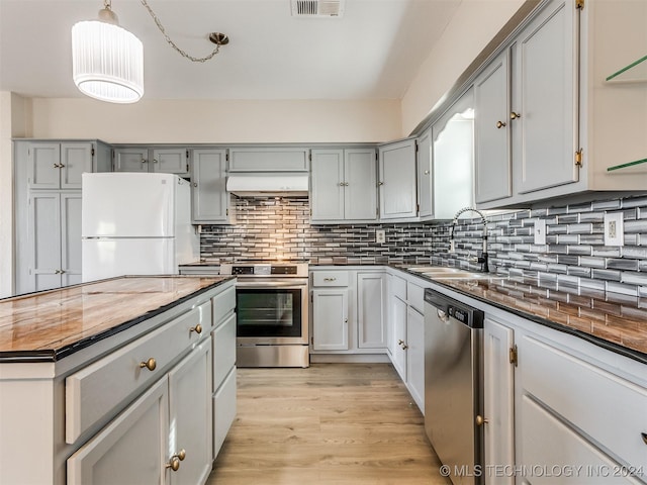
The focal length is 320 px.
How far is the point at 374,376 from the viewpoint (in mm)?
2752

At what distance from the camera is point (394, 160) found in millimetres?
3135

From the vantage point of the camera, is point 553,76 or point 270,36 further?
point 270,36

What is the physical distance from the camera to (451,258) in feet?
9.46

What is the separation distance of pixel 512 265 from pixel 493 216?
15.2 inches

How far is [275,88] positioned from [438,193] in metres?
1.85

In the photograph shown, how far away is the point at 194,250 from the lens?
340 centimetres

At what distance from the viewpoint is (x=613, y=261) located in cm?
129

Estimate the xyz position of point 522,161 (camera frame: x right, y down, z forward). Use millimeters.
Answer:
(894, -366, 1437)

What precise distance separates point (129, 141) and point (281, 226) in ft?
5.85

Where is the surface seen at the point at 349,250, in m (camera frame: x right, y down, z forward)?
(0.29, 0.08, 3.56)

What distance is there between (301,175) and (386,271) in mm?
1269

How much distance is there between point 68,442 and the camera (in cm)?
60

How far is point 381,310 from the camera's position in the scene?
3.05 m

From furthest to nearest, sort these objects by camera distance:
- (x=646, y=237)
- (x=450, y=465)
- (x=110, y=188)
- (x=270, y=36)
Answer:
(x=110, y=188), (x=270, y=36), (x=450, y=465), (x=646, y=237)

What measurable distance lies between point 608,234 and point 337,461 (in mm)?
1658

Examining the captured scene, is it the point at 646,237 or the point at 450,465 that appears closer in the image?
the point at 646,237

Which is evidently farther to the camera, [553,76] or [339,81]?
[339,81]

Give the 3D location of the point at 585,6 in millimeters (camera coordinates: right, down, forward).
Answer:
(885, -796, 1076)

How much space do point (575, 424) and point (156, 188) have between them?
303cm

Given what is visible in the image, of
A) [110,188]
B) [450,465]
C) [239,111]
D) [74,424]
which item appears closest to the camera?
[74,424]

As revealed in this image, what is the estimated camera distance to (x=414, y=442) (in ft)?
6.02

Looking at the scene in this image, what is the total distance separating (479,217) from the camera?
2367 millimetres
